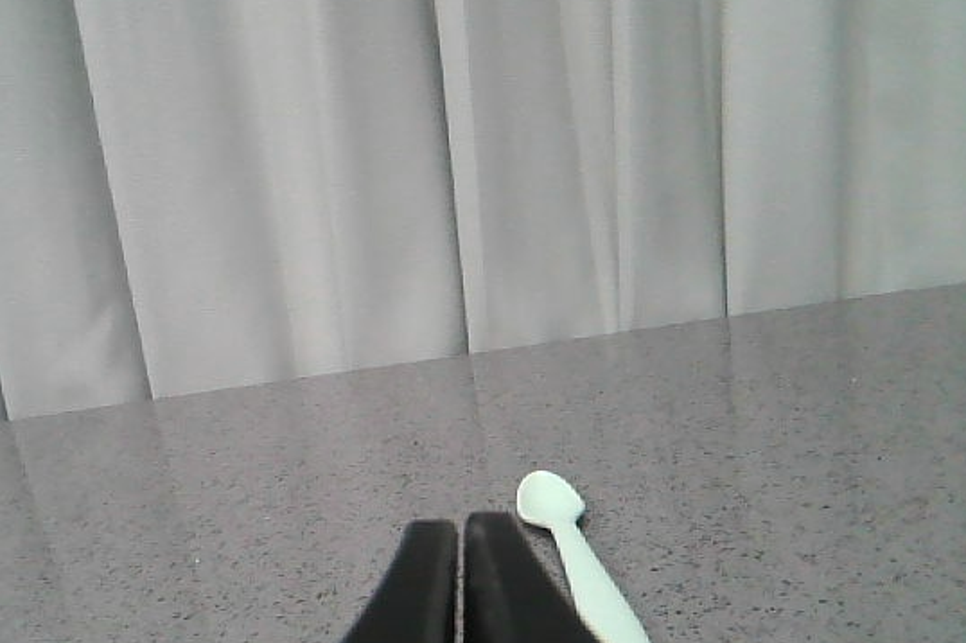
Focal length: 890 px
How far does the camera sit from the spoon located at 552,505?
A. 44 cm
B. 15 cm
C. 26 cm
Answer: A
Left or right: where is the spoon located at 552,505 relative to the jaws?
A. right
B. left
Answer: A
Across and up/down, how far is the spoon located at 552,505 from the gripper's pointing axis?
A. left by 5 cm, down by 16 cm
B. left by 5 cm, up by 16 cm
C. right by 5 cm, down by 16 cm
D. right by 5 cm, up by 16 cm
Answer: C
